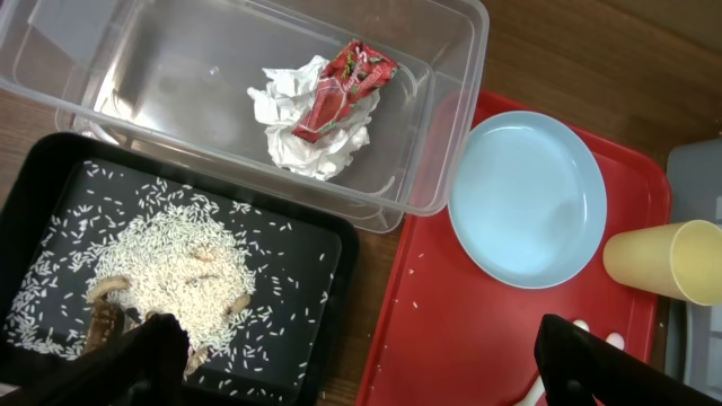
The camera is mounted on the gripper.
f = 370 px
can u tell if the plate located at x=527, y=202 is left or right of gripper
Right.

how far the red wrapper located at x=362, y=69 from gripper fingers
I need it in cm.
30.7 cm.

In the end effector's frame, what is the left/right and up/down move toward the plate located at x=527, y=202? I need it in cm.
Right 18.0 cm, down 10.0 cm.

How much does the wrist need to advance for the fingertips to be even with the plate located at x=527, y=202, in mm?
285 mm.

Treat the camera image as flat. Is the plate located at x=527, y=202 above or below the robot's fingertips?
Above.

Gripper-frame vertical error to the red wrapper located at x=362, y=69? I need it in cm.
Up 3.4 cm.

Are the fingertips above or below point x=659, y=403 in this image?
Above.

